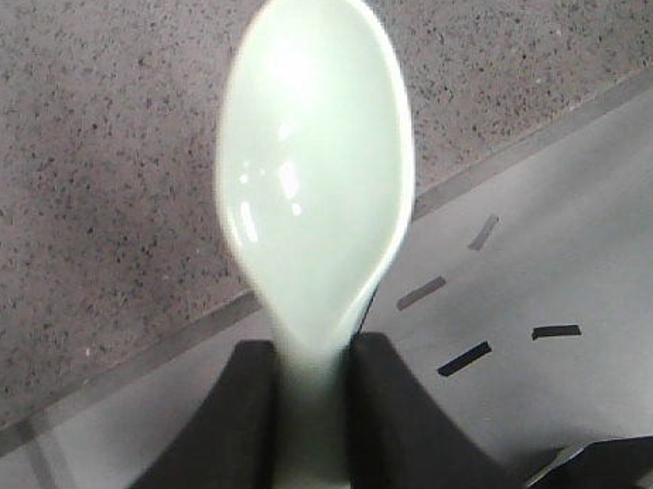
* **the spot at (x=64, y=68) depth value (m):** 0.33
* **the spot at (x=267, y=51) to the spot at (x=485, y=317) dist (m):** 0.98
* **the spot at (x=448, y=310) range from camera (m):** 1.07
